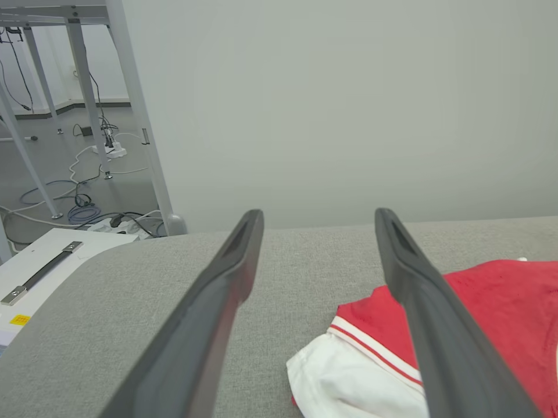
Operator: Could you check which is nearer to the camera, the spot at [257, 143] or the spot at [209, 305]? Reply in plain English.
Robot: The spot at [209, 305] is nearer the lens.
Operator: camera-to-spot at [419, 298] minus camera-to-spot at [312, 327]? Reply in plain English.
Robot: -8.6 inches.
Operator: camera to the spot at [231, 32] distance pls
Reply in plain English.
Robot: I'd estimate 19.4 inches.
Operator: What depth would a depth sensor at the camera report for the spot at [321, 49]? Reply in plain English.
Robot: The depth is 19.5 inches.
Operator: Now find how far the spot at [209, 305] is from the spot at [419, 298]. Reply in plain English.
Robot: Close to 2.0 inches.
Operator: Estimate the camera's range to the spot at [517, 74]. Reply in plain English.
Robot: I'd say 19.6 inches.
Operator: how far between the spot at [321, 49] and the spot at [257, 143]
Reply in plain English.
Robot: Straight line: 8.7 inches.
